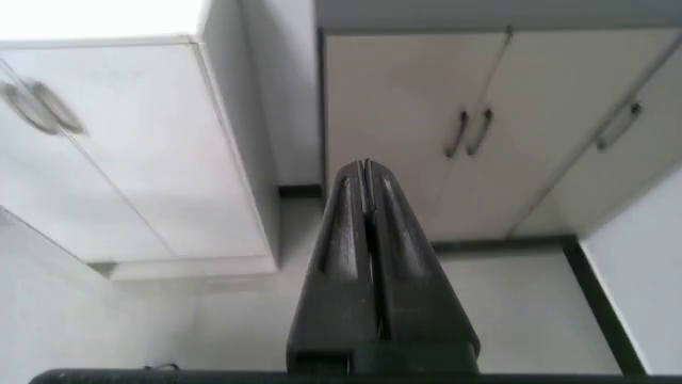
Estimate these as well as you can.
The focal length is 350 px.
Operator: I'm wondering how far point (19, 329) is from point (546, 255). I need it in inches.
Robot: approx. 67.8 in
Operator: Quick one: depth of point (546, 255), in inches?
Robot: approx. 50.3 in
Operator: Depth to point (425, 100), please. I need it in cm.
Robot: approx. 67.8 cm
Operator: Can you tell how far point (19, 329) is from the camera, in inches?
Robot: approx. 39.7 in
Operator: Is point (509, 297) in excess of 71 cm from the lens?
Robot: yes
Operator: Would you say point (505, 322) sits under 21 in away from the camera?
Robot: no
